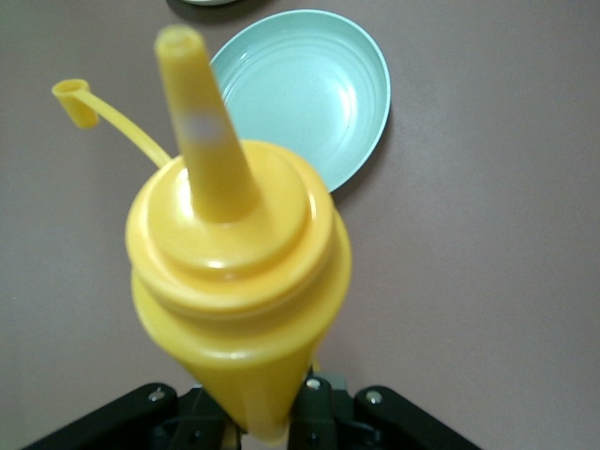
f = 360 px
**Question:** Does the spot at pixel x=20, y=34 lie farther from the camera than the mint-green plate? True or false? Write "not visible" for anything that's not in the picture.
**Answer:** true

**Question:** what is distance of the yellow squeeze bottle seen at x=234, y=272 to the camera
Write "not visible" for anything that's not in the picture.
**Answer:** around 5.7 centimetres

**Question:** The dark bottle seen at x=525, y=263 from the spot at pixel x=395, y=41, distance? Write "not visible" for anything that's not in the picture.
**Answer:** not visible

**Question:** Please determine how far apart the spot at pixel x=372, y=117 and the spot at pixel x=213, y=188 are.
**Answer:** around 29.2 centimetres

